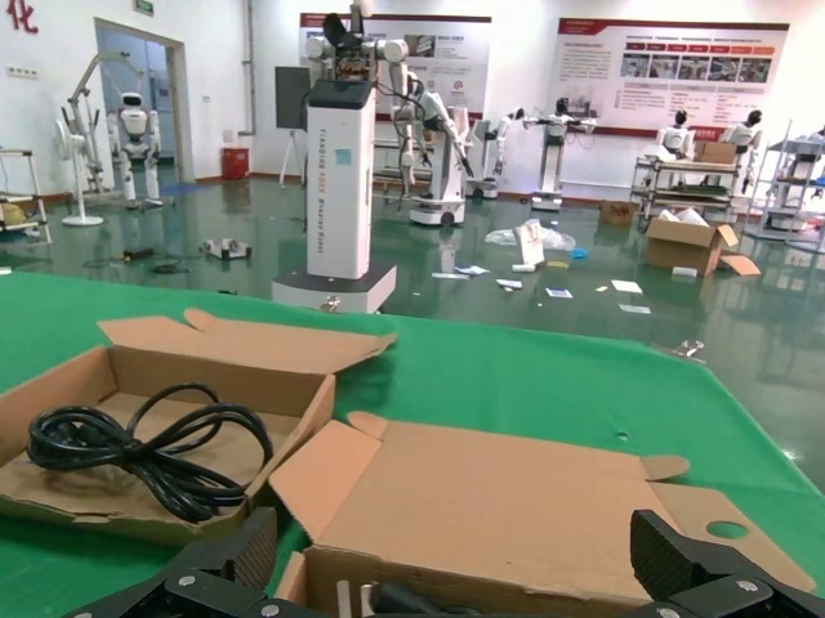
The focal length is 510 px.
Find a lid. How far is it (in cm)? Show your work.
Location: (250, 344)
Edges: (100, 321), (371, 357)
Span in the image = √((371 - 100)² + (357 - 321)²) = 273 px
True span ≈ 30.9 cm
Distance from the camera = focal length · true span / span in the image = 510 · 30.9 / 273 = 57.7 cm
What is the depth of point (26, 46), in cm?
455.7
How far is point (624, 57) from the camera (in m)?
5.881
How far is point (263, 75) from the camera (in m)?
6.882
